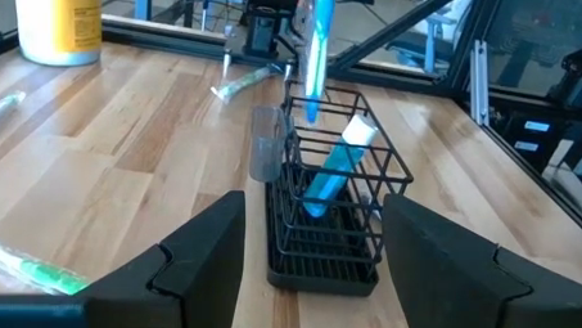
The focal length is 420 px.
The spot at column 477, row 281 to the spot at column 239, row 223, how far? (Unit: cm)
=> 4.9 centimeters
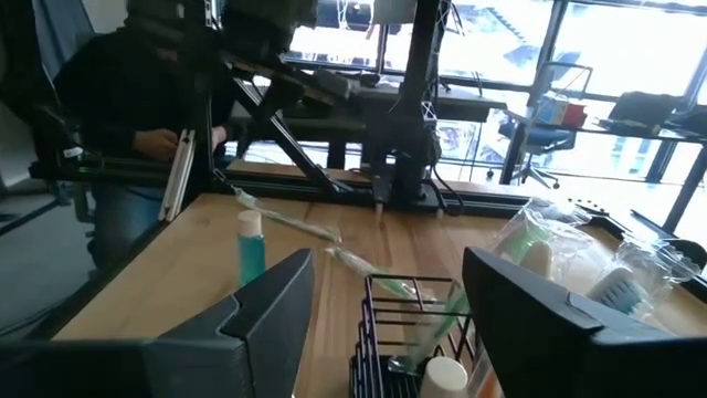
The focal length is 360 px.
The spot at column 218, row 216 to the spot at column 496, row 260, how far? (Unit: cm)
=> 51.3 centimeters
